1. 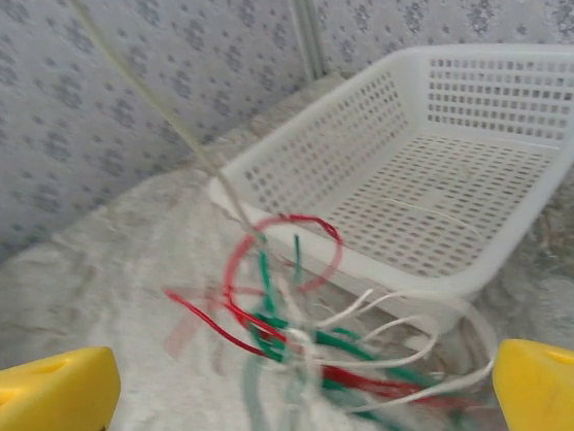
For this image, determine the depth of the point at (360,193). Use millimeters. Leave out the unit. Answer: 465
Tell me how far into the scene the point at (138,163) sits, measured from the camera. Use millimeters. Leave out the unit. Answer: 726
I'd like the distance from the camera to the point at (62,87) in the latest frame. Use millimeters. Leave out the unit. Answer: 613
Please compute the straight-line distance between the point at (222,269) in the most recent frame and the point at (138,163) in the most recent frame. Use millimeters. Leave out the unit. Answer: 375
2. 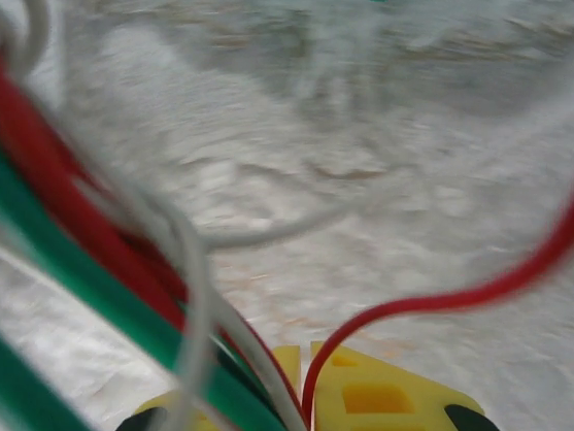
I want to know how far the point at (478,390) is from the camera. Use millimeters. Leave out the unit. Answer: 153
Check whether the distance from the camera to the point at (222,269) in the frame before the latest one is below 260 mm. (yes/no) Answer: No
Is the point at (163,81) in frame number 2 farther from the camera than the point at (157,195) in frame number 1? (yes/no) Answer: No
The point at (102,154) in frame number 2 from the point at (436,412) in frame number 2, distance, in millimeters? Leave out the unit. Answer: 263
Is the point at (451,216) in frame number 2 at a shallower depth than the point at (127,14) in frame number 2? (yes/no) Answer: Yes
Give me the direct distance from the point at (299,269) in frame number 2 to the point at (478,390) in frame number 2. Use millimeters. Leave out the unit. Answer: 90
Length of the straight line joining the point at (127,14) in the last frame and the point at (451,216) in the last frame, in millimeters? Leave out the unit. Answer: 257
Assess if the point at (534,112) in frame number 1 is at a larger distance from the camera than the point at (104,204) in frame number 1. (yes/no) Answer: No
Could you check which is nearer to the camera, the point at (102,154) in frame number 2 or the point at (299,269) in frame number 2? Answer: point at (299,269) in frame number 2
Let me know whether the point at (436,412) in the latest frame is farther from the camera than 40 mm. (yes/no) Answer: Yes
